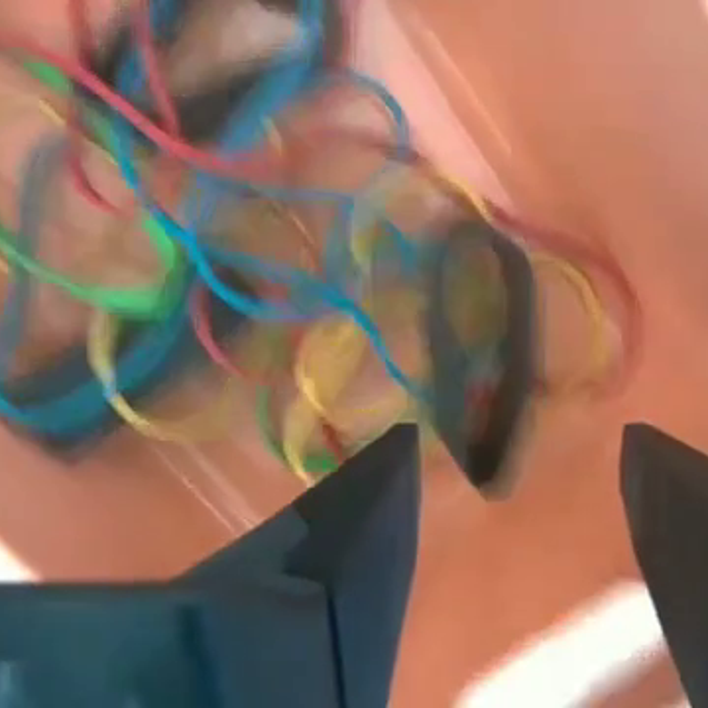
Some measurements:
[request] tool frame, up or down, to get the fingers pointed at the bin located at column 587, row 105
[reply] up
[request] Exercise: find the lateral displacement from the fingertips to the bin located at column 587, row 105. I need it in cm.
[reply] right: 1.6cm
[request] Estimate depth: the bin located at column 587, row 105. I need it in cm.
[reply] 11.9cm
